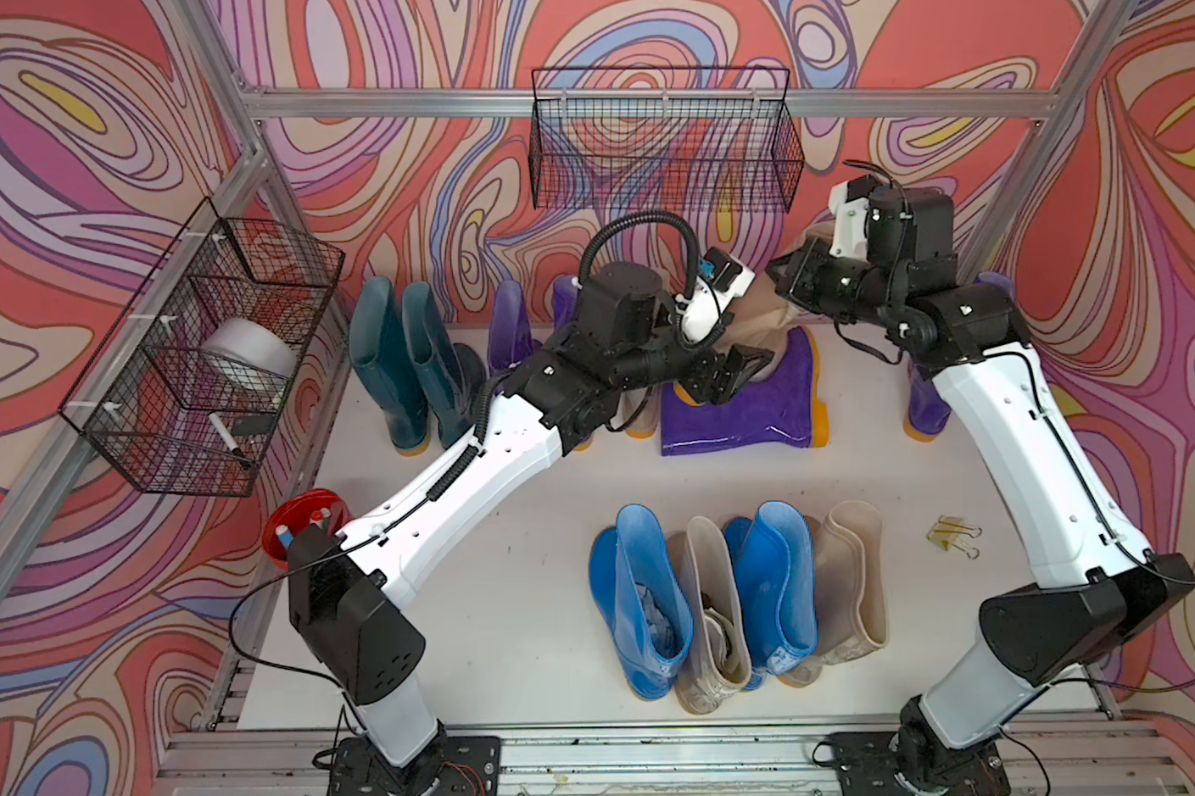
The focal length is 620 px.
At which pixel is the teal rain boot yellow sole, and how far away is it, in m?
(385, 368), 0.834 m
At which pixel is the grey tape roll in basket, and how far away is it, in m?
(240, 348), 0.745 m
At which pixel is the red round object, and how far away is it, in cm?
(295, 513), 82.3 cm
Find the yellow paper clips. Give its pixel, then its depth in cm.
(940, 535), 93.5 cm
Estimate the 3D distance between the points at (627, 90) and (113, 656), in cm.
96.6
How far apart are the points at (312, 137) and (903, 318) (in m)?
0.893
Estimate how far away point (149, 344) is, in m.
0.683
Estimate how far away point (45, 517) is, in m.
0.574
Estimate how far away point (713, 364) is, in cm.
60.0
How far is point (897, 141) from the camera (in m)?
0.989
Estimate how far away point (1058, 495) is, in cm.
44.7
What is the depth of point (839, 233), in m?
0.639
